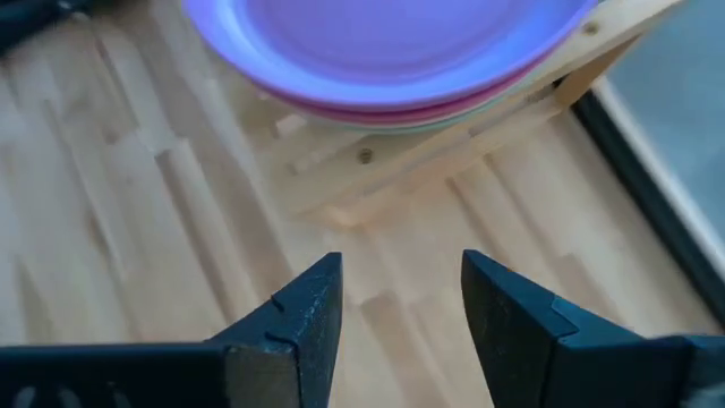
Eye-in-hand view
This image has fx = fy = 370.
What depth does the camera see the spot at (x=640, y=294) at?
33.3 centimeters
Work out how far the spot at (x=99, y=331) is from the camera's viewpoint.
39.3 centimeters
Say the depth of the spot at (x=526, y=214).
35.4 centimeters
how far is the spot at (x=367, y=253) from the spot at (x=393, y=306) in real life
5.8 centimeters
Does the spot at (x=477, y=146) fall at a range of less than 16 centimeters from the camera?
no
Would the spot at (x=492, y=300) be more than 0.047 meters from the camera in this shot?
yes
